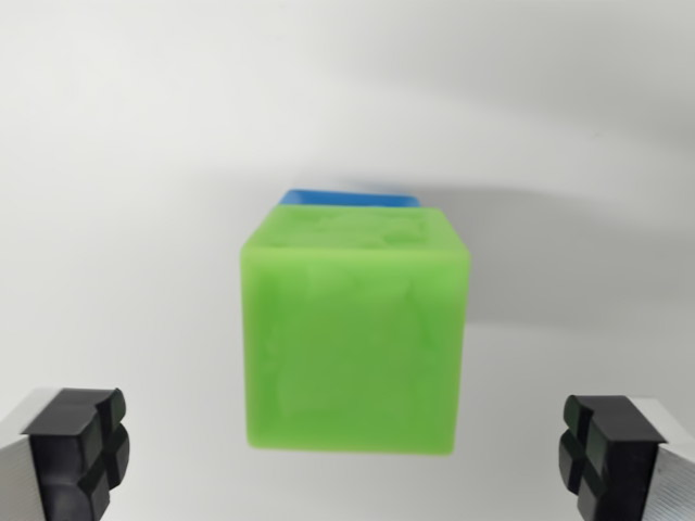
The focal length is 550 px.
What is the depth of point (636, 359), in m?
0.250
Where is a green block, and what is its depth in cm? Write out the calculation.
Pixel: (353, 290)
Edge pixels: (244, 327), (461, 331)
Size in pixels = √((461 - 244)² + (331 - 327)²) = 217 px
True size ≈ 5.2 cm
Distance from the camera = focal length × true size / size in pixels = 550 × 5.2 / 217 = 13.2 cm
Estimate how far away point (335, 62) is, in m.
0.215
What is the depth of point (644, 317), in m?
0.244
